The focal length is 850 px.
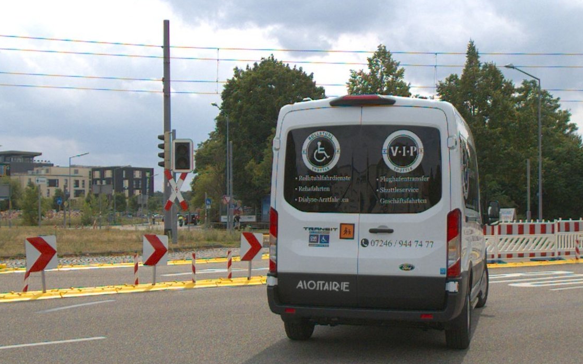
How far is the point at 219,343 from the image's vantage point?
8870mm

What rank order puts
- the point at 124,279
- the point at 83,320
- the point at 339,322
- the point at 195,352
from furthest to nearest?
the point at 124,279, the point at 83,320, the point at 339,322, the point at 195,352

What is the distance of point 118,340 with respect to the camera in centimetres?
901

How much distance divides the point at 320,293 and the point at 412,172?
1436 millimetres

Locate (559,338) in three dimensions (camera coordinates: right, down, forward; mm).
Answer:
(3012, 1668, 9418)

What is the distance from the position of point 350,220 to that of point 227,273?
9687 millimetres

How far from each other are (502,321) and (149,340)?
4512 millimetres

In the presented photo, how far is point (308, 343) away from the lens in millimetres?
8734

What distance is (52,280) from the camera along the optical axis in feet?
51.3

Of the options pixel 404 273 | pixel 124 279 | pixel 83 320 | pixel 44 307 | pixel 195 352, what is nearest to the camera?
pixel 404 273

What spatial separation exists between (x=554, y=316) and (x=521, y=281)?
5337 millimetres

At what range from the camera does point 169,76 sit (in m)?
35.3

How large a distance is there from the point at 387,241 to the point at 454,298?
2.60ft

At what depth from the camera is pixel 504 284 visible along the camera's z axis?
52.1 feet

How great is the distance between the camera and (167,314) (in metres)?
11.2

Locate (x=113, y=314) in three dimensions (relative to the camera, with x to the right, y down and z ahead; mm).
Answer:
(-2326, 1651, 11076)

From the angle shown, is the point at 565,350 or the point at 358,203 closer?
the point at 358,203

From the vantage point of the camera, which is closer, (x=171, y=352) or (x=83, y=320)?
(x=171, y=352)

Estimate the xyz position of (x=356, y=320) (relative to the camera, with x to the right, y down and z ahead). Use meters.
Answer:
(0.68, 1.40, 8.92)

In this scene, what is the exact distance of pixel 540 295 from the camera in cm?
1396

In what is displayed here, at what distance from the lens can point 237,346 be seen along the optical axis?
8.79 metres

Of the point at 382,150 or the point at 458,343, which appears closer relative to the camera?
the point at 382,150

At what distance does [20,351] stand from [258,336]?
2517 millimetres
